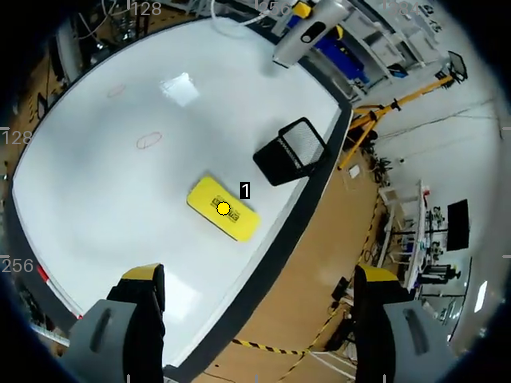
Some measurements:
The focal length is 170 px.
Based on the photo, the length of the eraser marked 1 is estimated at 113 mm.
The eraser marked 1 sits 239 mm from the camera.
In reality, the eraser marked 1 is 51 mm wide.
